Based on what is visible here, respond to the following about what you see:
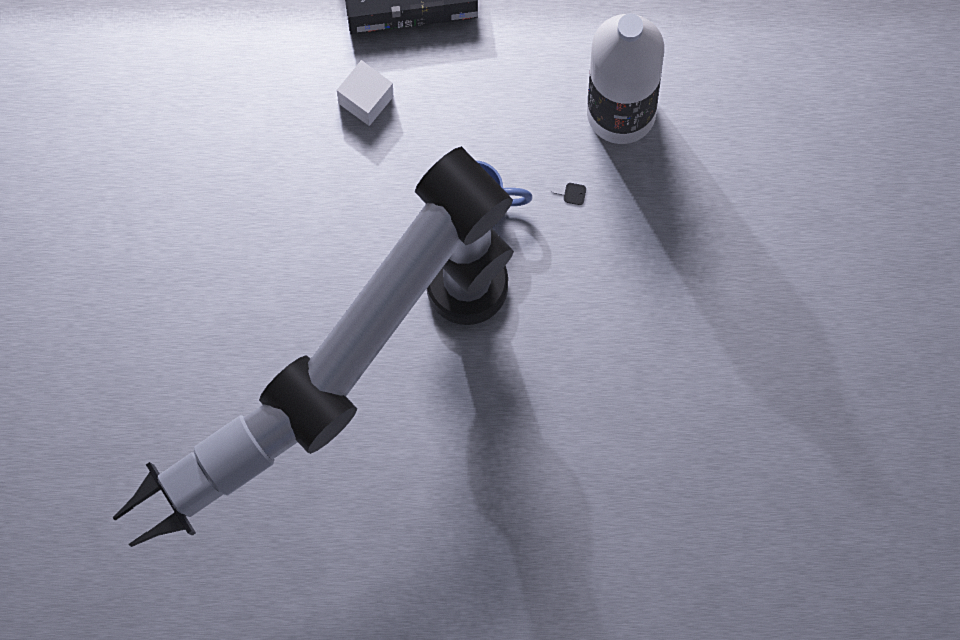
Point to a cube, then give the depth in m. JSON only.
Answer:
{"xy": [365, 93], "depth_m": 4.875}

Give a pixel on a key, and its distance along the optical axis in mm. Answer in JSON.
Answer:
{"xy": [572, 193], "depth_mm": 4889}

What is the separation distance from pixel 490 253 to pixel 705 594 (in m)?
0.499

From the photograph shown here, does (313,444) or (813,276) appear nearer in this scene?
(313,444)

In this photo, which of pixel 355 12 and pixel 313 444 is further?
pixel 355 12

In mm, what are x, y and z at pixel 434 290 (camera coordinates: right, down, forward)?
(-56, -36, 4821)

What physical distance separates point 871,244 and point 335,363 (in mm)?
778

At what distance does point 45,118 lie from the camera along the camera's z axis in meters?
4.920

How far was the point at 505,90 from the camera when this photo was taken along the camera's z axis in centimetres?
493.0

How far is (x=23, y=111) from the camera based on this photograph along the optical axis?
4922 mm

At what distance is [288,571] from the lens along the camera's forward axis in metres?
4.759

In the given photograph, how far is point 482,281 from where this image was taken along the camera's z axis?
4699mm

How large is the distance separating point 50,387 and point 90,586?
258 millimetres

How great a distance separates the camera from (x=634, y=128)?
4.858 metres

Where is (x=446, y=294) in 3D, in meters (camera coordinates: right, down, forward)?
(-0.041, -0.032, 4.819)

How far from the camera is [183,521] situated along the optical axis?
4.508 metres

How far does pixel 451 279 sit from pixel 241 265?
0.288 meters

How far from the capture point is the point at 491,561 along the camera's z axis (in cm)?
476.2
